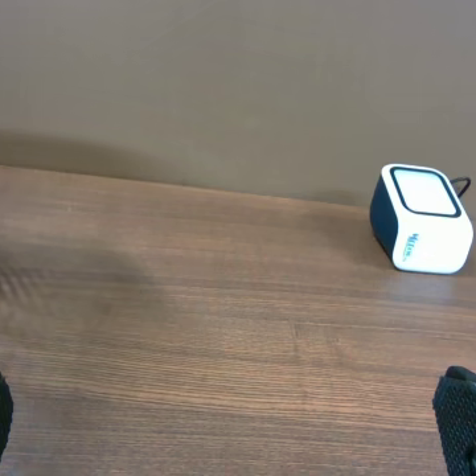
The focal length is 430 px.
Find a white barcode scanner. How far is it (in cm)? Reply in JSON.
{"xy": [419, 218], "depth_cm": 47.3}
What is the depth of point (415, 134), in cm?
59.2
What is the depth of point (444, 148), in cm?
60.2
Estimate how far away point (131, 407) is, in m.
0.290
